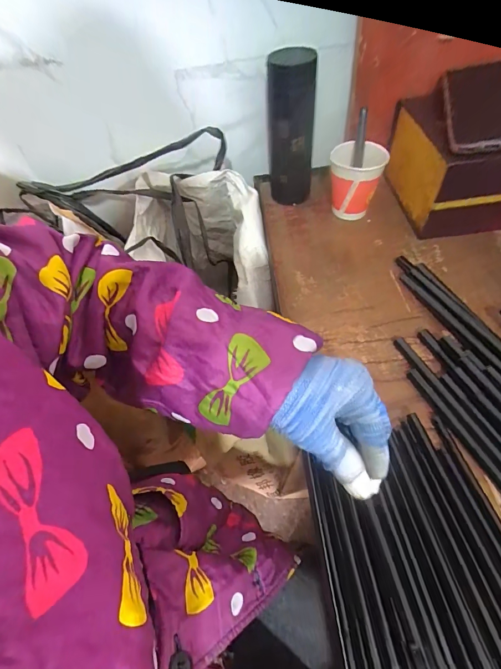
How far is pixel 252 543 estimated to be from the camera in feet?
1.246

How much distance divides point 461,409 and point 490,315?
0.431 ft

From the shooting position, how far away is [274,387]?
212 millimetres

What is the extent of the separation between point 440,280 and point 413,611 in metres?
0.353

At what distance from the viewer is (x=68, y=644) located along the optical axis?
14.0 centimetres

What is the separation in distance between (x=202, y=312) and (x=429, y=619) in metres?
0.306

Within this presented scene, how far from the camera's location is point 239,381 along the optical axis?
22.1 cm

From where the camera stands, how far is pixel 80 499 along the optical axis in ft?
0.590

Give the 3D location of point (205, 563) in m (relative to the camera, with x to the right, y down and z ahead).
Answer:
(-0.043, 0.218, 0.319)

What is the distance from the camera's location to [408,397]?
1.119 ft

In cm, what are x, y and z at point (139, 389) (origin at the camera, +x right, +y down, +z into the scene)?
(-8.8, 4.3, 26.5)

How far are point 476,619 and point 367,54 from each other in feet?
2.009

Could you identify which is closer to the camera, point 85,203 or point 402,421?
point 402,421

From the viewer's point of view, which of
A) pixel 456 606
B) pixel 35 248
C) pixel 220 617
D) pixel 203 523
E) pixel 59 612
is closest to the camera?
pixel 59 612

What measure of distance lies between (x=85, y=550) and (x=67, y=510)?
0.021 m

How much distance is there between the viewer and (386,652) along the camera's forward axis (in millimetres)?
273

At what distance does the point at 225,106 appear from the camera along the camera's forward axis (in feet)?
1.941

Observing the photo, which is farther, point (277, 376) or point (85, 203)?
point (85, 203)

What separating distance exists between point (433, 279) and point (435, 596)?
333mm

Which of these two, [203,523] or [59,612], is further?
[203,523]

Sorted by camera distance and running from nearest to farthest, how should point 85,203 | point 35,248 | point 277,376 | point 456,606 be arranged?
1. point 277,376
2. point 35,248
3. point 456,606
4. point 85,203

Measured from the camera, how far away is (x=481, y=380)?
1.081ft

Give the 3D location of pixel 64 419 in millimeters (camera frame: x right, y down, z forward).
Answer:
(-109, 50, 195)
